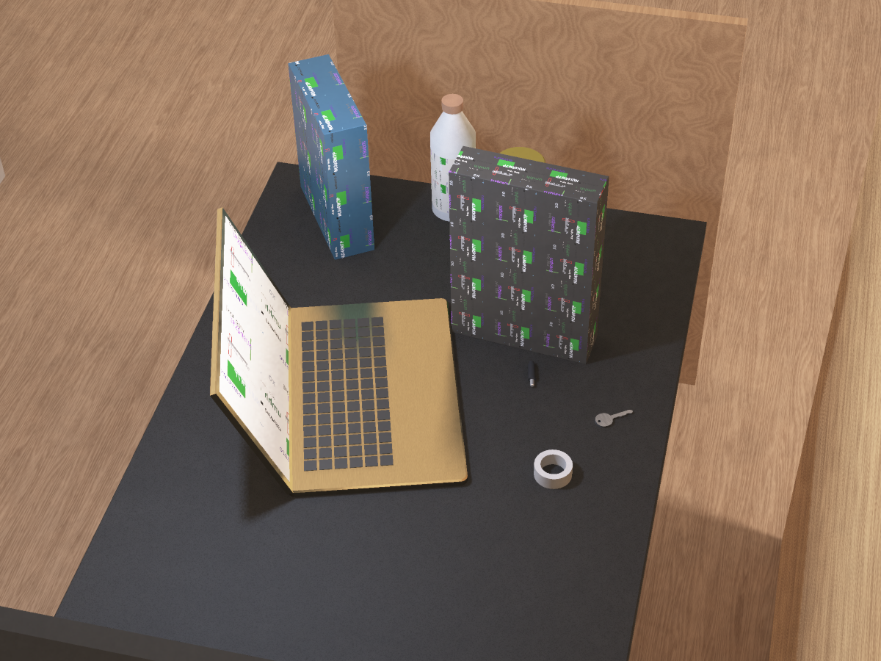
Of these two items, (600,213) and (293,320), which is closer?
(600,213)

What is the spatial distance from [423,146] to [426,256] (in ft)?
1.89

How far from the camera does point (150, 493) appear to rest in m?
1.94

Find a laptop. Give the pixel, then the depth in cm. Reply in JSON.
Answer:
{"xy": [334, 383], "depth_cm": 204.9}

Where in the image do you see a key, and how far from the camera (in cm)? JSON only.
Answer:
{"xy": [608, 419], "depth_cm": 200.9}

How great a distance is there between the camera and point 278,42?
3.87 m

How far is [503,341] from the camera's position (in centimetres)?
210.7

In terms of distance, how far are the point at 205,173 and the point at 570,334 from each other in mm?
1652

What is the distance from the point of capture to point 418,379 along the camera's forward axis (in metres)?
2.05

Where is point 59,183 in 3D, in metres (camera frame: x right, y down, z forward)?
(-0.850, -0.328, 3.494)

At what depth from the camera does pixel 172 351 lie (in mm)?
3118

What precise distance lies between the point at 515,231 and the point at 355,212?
0.31 meters

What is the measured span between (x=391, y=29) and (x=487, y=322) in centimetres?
72.7

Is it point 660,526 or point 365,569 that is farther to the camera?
point 660,526

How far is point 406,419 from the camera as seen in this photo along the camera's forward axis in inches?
78.89

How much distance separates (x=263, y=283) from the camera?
207.4cm

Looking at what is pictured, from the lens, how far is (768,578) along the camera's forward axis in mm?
2706

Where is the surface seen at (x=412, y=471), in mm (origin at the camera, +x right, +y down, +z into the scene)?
(-34, 174, 1944)

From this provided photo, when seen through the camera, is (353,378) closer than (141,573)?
No
